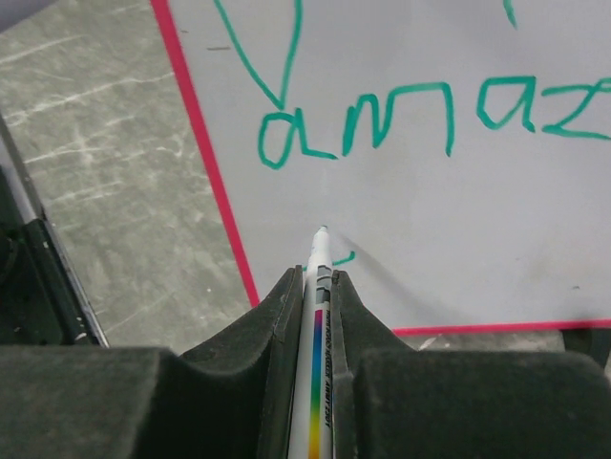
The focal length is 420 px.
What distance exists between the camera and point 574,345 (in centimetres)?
24.3

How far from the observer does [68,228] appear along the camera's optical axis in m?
0.35

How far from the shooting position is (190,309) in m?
0.31

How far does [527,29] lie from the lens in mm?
145

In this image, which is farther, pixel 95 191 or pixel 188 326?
pixel 95 191

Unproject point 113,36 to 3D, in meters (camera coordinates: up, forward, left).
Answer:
(0.193, 0.425, 0.192)

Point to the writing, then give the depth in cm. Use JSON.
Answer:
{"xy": [392, 99], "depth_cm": 16.7}

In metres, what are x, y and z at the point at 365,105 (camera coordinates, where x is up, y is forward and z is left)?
(0.051, 0.169, -0.025)

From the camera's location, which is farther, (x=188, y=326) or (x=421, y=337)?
(x=188, y=326)

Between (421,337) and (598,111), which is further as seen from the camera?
(421,337)

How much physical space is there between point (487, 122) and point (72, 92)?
390 mm

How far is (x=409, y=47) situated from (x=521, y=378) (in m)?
0.15

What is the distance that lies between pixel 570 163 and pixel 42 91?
452 millimetres

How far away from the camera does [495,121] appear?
0.551 ft

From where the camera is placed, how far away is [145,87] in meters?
0.39

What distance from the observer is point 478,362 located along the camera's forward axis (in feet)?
0.10

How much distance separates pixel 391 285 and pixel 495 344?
93mm

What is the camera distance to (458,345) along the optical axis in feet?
0.88

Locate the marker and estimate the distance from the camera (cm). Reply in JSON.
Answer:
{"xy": [319, 251], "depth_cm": 15.7}
